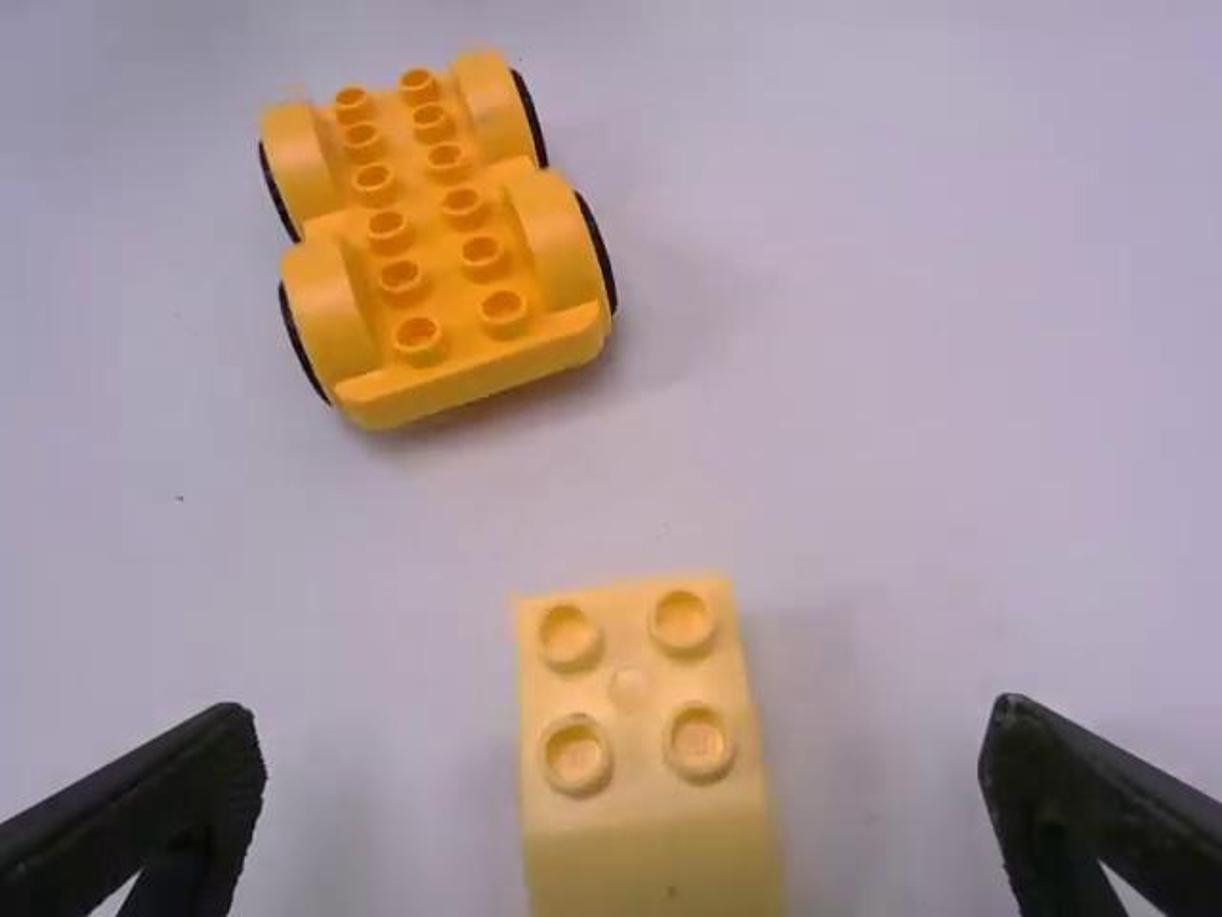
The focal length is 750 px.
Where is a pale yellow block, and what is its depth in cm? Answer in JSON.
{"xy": [640, 690], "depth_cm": 9.8}
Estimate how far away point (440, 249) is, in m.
0.146
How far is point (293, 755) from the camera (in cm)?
12.1
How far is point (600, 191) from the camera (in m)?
0.188
